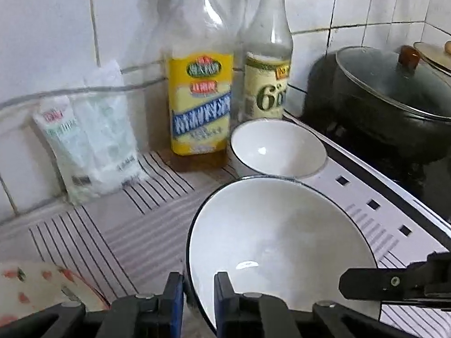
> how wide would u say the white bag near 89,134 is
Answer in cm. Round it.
About 9 cm, judging by the image.
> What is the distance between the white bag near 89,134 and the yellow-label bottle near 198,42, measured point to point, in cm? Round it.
I get 15 cm.
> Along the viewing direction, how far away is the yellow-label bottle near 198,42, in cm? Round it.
Depth: 34 cm.
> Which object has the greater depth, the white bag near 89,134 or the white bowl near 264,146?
The white bowl is more distant.
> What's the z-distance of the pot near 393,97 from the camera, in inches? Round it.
Somewhere near 17 in.
